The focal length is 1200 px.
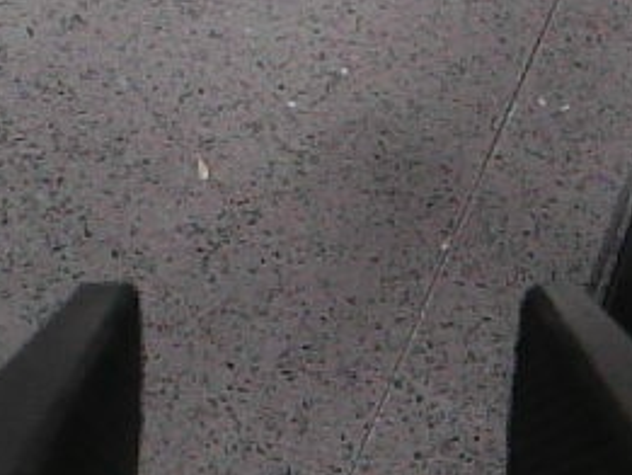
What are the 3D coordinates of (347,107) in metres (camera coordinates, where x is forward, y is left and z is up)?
(0.446, -0.013, 0.048)

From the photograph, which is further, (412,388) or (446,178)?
(446,178)

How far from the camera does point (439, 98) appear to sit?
1.504ft

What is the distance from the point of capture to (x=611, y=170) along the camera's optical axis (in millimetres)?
471

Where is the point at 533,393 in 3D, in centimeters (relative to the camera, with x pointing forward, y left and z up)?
(11.5, -2.0, -1.4)

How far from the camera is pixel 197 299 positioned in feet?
1.336

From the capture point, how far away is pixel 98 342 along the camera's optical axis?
0.104 metres

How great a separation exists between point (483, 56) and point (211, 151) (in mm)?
119

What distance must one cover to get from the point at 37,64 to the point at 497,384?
194mm

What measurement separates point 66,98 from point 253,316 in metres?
0.098

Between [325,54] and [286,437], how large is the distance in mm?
141

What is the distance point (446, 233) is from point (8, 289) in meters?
0.155

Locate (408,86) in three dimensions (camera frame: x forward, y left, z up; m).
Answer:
(0.457, -0.036, 0.057)

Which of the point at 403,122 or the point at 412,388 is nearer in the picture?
the point at 412,388

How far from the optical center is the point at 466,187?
0.451 m

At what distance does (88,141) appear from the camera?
0.412m

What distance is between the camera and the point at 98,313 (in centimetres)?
10.9

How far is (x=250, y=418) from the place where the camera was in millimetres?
402

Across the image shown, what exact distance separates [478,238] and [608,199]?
60mm

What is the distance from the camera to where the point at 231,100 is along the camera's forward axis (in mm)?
433
